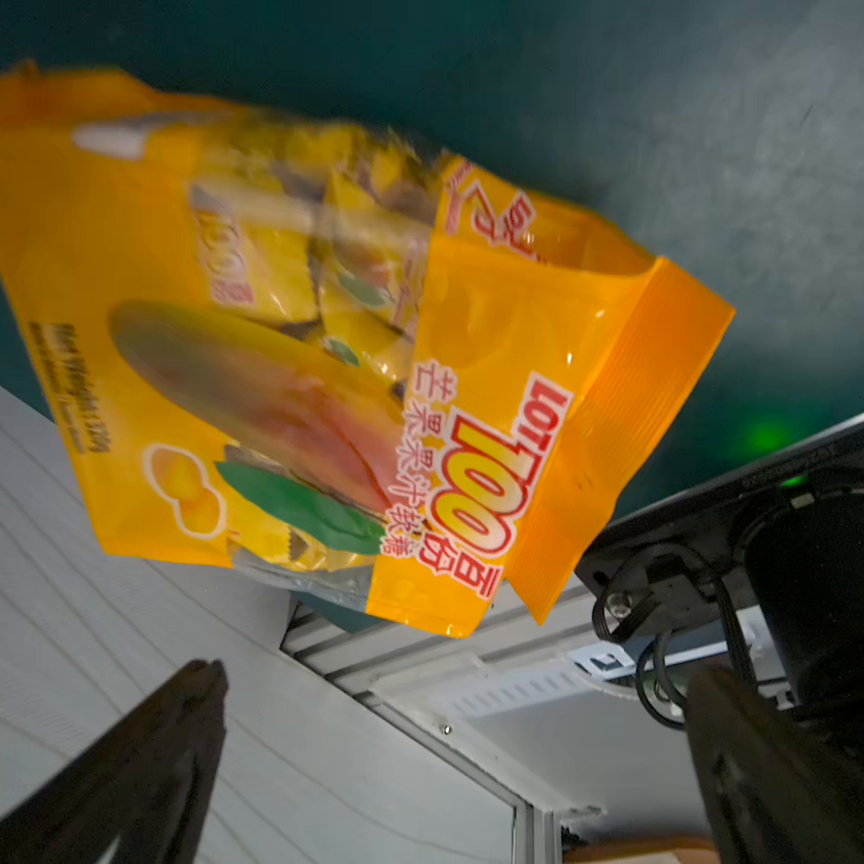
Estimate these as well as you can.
* **gripper move toward the yellow-orange bag @ (366, 361):** 0.9 inches left, 1.7 inches up and 2.2 inches forward
